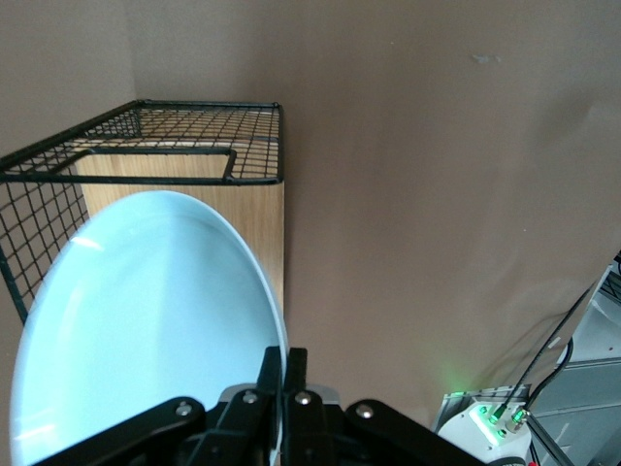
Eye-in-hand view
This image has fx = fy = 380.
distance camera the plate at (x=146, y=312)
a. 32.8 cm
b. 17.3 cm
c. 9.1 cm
b

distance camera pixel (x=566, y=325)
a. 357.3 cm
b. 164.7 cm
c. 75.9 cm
c

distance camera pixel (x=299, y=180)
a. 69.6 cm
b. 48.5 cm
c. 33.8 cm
b

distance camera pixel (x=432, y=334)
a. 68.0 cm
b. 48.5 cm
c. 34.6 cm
a

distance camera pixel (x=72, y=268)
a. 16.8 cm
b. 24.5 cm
a

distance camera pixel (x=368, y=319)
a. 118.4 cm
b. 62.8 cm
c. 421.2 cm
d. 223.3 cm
b

